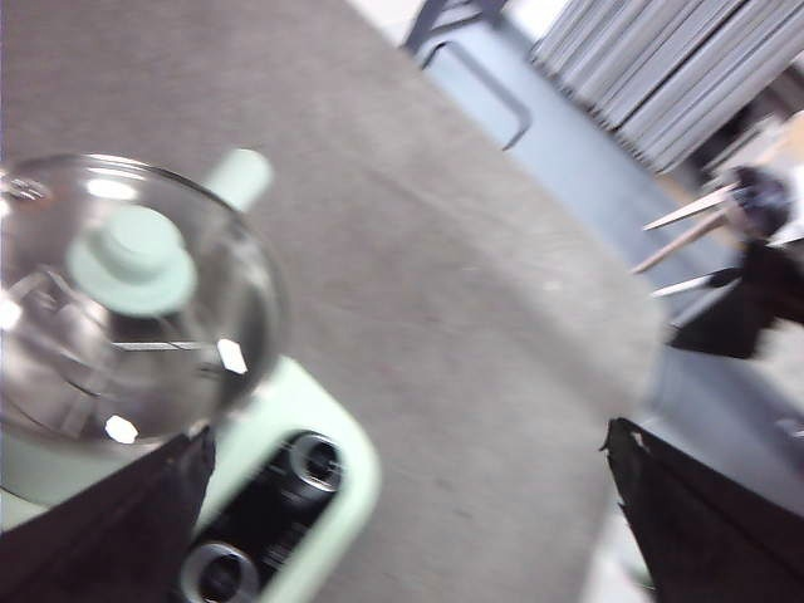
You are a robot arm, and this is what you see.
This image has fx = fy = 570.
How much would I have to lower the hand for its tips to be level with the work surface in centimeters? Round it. The tips are 29cm up.
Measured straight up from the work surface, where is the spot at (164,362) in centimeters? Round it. It's 11cm up.
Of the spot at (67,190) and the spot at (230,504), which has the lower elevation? The spot at (230,504) is lower.
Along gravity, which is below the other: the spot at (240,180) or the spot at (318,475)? The spot at (318,475) is lower.
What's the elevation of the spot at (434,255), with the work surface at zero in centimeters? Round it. It's 0cm up.
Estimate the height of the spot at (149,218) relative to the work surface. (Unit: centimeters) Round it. Its height is 18cm.
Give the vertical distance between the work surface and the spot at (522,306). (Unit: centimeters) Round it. Its height is 0cm.
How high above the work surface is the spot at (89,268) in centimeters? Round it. It's 16cm up.
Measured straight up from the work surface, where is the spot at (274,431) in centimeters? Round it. It's 6cm up.
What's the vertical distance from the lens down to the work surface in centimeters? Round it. It's 39cm up.
